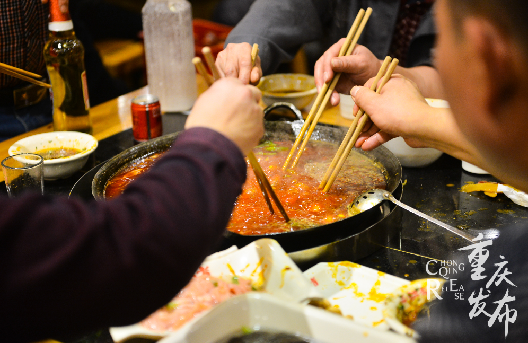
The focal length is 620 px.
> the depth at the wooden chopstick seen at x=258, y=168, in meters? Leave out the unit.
0.765
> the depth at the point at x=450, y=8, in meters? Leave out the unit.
0.528
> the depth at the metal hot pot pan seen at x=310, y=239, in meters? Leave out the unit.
0.740
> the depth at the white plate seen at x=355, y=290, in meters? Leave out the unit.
0.699
